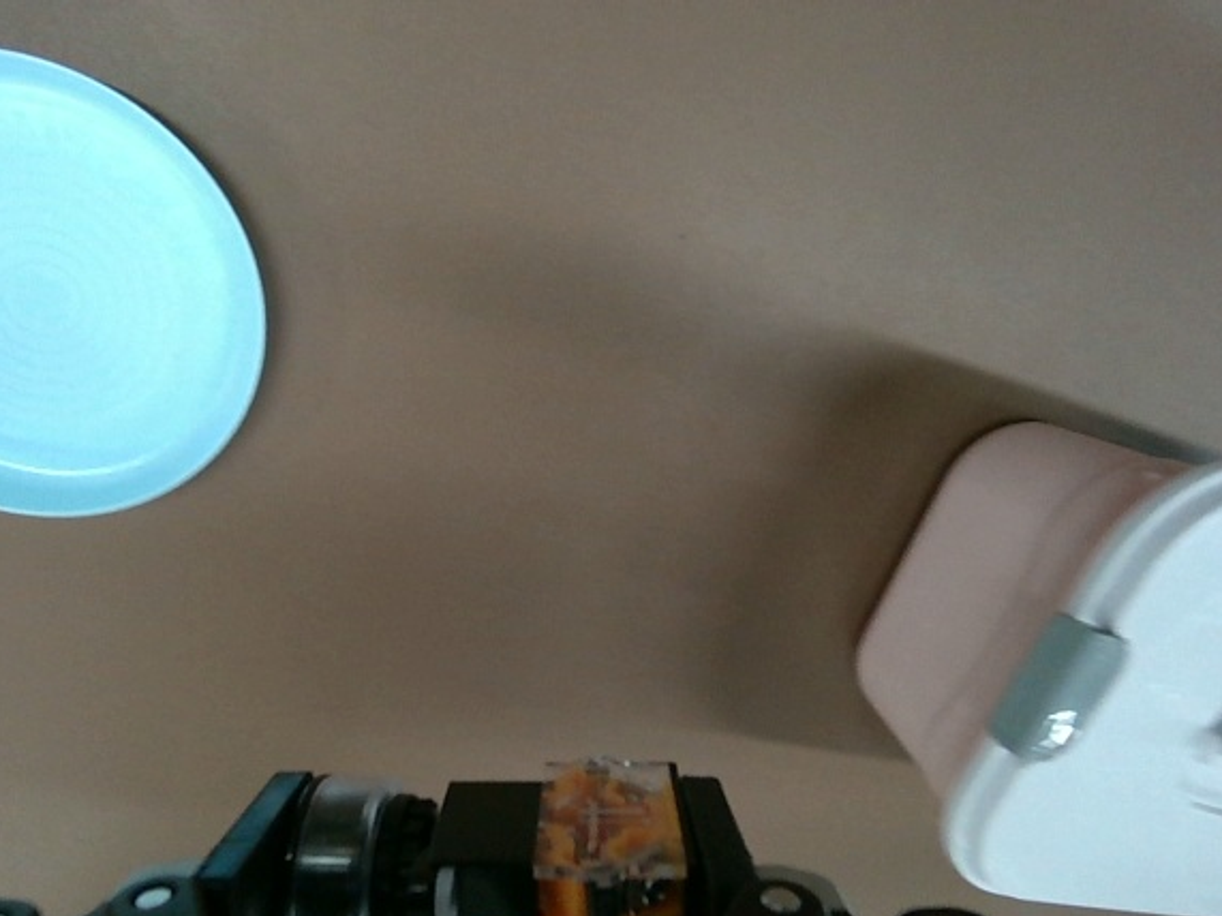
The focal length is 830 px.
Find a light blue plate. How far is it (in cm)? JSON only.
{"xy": [60, 298], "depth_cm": 34.8}
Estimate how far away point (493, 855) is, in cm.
12.6
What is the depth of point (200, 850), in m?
0.48
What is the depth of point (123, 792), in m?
0.46
